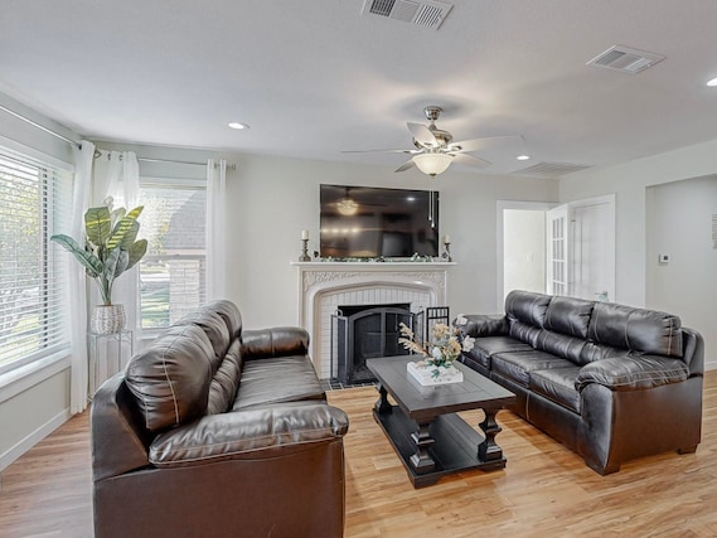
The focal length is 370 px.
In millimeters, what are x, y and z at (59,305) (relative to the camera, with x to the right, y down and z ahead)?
(-2596, 318, 3279)

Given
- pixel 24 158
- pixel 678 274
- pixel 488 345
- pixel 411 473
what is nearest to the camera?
pixel 411 473

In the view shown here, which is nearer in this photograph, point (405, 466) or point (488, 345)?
point (405, 466)

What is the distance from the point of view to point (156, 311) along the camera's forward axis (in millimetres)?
3922

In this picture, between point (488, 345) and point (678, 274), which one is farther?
point (678, 274)

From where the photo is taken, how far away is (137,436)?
1.54m

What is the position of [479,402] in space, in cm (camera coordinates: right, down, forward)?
(75, 82, 229)

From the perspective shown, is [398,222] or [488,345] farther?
[398,222]

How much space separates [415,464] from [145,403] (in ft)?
5.10

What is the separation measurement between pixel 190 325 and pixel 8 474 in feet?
5.39

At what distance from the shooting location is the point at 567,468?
242 centimetres

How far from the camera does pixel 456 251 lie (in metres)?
4.97

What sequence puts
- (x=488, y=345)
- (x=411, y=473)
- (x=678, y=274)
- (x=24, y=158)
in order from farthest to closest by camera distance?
(x=678, y=274)
(x=488, y=345)
(x=24, y=158)
(x=411, y=473)

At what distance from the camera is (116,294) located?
364 cm

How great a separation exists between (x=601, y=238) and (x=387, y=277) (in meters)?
2.89

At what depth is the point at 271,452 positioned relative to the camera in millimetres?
1593

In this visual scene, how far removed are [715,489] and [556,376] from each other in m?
1.00

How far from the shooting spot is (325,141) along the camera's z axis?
3707 mm

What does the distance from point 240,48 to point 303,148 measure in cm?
190

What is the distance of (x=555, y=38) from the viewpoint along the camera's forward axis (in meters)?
1.88

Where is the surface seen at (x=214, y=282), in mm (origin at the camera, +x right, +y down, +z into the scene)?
(-1494, 144, 3901)

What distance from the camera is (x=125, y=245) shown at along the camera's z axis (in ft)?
10.9

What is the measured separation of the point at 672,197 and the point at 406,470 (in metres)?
4.47
